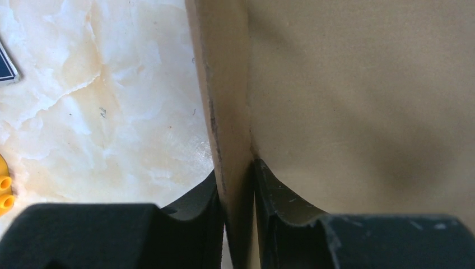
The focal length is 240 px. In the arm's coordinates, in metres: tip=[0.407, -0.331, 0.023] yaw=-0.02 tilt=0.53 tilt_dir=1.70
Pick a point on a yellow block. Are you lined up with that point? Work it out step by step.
Yellow block: at (5, 177)
Where the gripper would land: (241, 163)
Gap right in the image ≈ -0.160 m
Gap up in the image ≈ -0.015 m
Image right, in the arm's axes = (cos(yaw), sin(yaw)) = (cos(-0.02), sin(-0.02)) = (1.000, -0.020)
Image up, in the arm's axes = (-sin(yaw), cos(yaw)) = (0.020, 1.000)
Move = gap right · image right + gap up · image up = -0.160 · (1.000, -0.020) + (-0.015) · (0.020, 1.000) = (-0.160, -0.012) m
Goal = tip + move = (0.407, -0.331) + (-0.160, -0.012) = (0.247, -0.343) m
Distance to move = √((-0.160)² + (-0.012)²) = 0.160 m
Lined up (within 0.02 m)? 0.160 ≥ 0.02, so no
